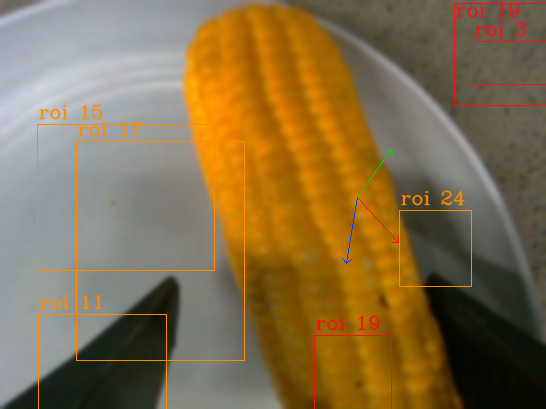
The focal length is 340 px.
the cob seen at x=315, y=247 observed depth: 0.076 metres
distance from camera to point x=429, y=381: 0.072 metres
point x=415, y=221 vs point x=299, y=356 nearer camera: point x=299, y=356
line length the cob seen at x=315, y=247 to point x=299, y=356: 0.025 metres
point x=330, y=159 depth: 0.079 metres
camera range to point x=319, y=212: 0.076 metres
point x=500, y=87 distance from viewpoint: 0.136 metres
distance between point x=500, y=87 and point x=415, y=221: 0.073 metres
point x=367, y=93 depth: 0.108 metres
